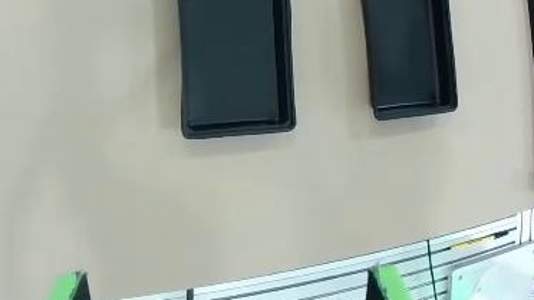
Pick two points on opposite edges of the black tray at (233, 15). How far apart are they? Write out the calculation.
Physical span ≈ 13.2 cm
Edge pixels: (181, 56), (290, 52)
Apparent span = √((290 - 181)² + (56 - 52)²) = 109 px
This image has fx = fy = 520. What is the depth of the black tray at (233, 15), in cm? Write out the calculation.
Distance from the camera = focal length · physical span / apparent span = 520 · 13.2 / 109 = 63.0 cm
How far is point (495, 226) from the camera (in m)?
0.912
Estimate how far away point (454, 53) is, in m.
0.706
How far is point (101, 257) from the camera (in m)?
0.601
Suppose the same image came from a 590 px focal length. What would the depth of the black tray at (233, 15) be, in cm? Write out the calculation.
Distance from the camera = focal length · physical span / apparent span = 590 · 13.2 / 109 = 71.4 cm
